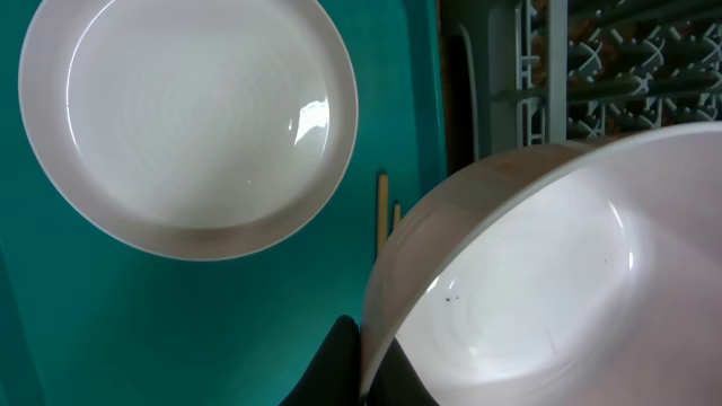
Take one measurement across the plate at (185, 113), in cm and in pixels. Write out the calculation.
Physical size ≈ 18.4 cm
Opposite edges: (26, 130), (355, 130)
Size in pixels = 355 − 26 = 329 px
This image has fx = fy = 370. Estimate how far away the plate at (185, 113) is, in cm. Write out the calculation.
Depth = focal length × physical size ÷ size in pixels = 370 × 18.4 ÷ 329 = 20.7 cm
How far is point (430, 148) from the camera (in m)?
0.262
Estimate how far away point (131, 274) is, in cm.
24.1
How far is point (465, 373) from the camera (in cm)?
12.2
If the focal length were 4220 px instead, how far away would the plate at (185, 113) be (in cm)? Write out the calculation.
Depth = focal length × physical size ÷ size in pixels = 4220 × 18.4 ÷ 329 = 236.0 cm
